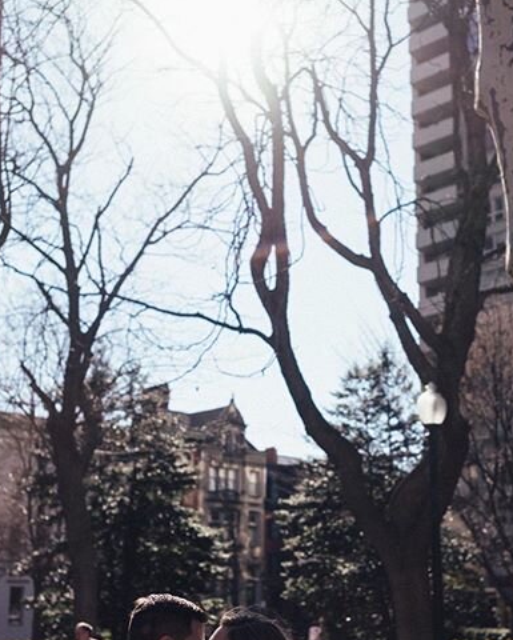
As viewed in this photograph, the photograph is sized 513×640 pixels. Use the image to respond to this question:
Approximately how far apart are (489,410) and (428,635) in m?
13.5

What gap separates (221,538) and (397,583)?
16749 millimetres

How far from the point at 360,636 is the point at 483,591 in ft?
19.3

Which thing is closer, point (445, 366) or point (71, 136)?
point (445, 366)

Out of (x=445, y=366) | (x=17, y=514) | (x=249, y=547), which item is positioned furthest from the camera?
(x=249, y=547)

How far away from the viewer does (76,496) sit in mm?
22570

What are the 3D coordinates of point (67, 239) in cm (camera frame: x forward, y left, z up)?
(2232, 372, 158)

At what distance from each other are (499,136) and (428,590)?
12315 millimetres

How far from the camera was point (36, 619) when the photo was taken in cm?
3365

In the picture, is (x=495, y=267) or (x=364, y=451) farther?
(x=364, y=451)

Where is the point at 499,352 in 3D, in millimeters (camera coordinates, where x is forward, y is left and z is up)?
(30149, -6583, -883)

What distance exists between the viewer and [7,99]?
1652 centimetres

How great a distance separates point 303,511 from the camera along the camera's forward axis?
36140 millimetres

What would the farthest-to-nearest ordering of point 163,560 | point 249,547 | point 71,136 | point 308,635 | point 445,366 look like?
point 249,547
point 308,635
point 163,560
point 71,136
point 445,366

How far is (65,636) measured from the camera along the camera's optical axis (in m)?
30.9

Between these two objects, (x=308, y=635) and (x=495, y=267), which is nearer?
(x=495, y=267)

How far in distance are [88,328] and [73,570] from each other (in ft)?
16.0

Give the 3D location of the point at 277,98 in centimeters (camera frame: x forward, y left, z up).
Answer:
(1538, -29, 301)

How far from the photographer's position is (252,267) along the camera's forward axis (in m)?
15.2

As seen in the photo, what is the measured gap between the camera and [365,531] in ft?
56.6

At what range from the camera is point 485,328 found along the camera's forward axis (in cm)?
3080

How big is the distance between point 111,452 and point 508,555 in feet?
45.2

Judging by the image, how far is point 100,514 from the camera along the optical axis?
30.7 meters
